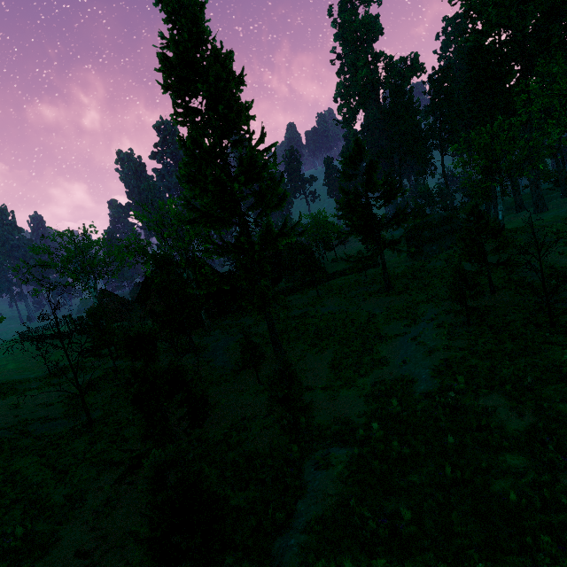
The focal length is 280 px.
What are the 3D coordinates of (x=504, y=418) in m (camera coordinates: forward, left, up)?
(9.08, -7.08, -4.33)

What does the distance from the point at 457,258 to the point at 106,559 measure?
3108cm

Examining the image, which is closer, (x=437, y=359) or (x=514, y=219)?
(x=437, y=359)

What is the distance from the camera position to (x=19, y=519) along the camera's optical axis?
9.70 metres

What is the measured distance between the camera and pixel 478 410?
31.4 feet

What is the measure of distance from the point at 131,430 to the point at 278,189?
16.6m

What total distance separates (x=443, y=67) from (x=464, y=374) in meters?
65.4

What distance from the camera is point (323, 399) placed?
1491 centimetres

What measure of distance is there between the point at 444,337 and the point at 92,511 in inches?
686

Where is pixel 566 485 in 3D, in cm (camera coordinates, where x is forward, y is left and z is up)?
(630, -629, -450)

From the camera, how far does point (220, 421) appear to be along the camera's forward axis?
14688mm

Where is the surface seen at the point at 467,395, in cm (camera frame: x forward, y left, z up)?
(1084, -703, -428)

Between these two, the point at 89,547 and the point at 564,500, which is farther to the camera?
the point at 89,547

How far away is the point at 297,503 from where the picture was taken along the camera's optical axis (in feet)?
25.9

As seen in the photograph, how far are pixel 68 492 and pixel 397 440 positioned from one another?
12.5 m

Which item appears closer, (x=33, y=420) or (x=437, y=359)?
(x=437, y=359)

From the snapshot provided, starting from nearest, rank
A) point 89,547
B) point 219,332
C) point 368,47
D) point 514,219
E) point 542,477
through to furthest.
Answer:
1. point 542,477
2. point 89,547
3. point 219,332
4. point 514,219
5. point 368,47

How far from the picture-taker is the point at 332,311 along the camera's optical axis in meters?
26.9

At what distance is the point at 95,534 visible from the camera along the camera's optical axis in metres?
8.95

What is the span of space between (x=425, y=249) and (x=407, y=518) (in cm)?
3284

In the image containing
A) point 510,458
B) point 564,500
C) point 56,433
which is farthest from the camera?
point 56,433

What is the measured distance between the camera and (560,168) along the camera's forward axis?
40.7m

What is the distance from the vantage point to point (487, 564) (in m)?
4.92
